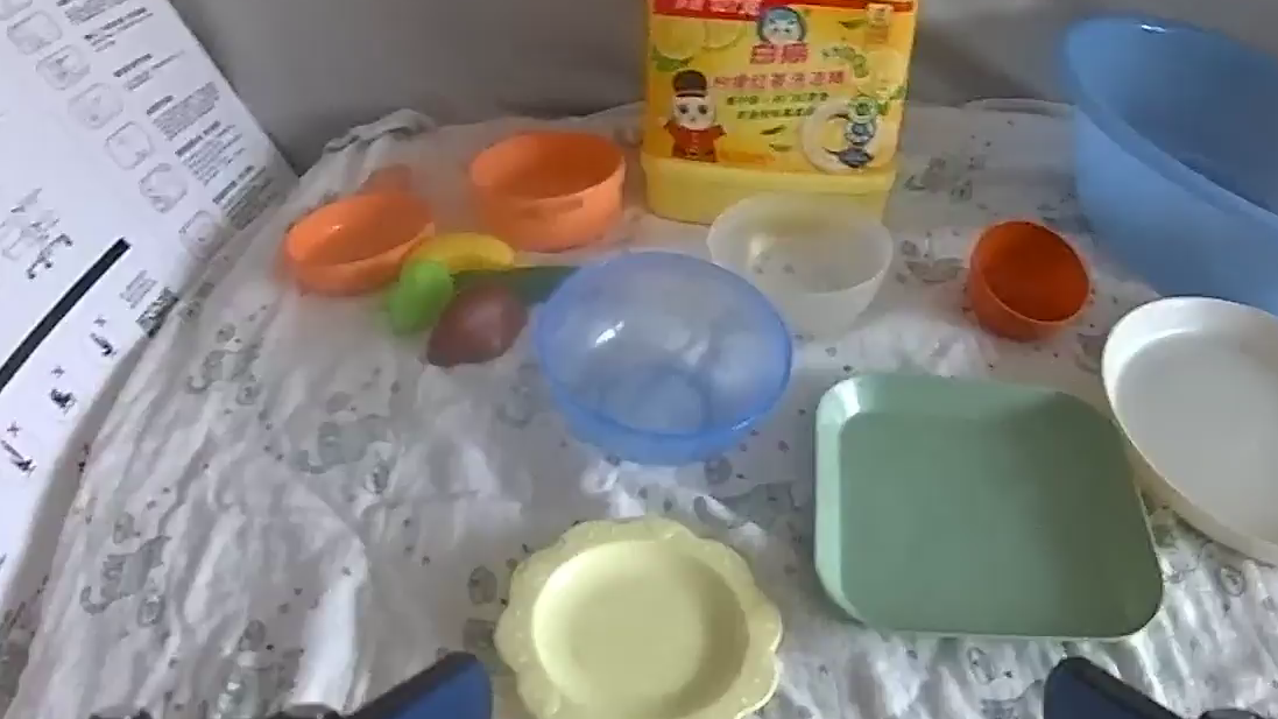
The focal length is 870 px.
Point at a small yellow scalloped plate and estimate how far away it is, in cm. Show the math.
Location: (635, 632)
Edge pixels: (496, 645), (780, 630)
Span in pixels = √((780 - 496)² + (645 - 630)²) = 284 px
Actual span ≈ 10.2 cm
Depth = focal length · actual span / span in pixels = 870 · 10.2 / 284 = 31.2 cm
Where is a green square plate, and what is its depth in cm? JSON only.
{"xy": [965, 506], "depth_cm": 36.4}
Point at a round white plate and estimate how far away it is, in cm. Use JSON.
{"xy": [1250, 427], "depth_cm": 41.0}
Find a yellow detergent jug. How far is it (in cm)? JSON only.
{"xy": [784, 12], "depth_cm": 41.4}
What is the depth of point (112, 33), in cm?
45.8
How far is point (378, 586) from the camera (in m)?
0.32
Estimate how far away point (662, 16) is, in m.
0.42
